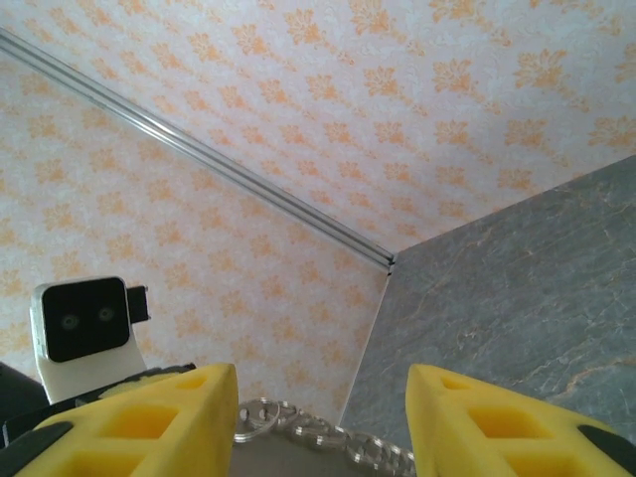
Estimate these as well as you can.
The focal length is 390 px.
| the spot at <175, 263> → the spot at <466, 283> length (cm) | 55.5 |
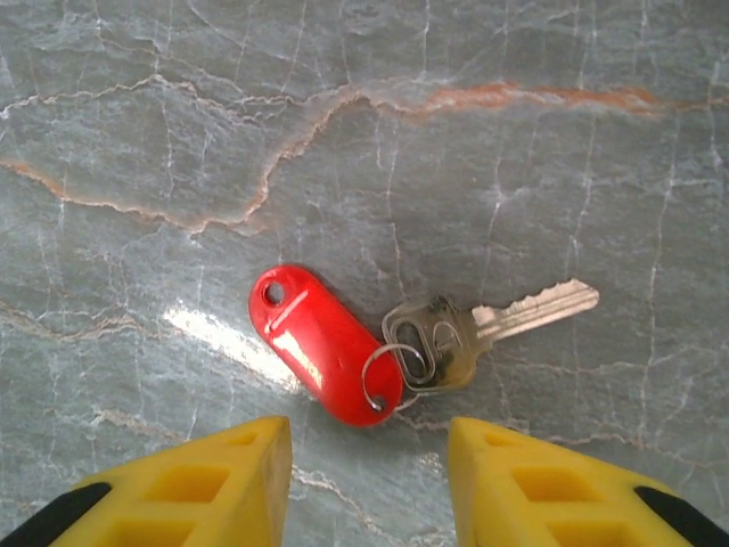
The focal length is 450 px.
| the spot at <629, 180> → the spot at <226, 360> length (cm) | 11.3 |
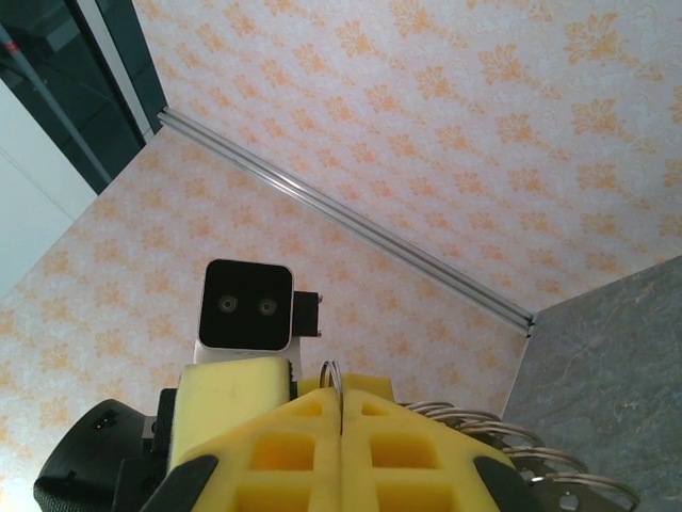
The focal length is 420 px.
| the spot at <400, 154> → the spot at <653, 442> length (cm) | 50.9 |
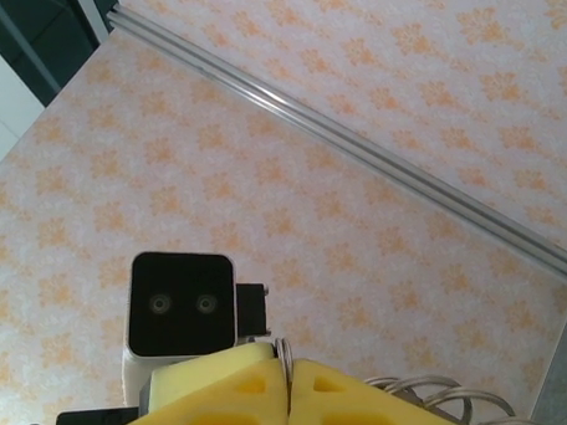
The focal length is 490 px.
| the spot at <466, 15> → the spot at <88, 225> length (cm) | 64.7 |
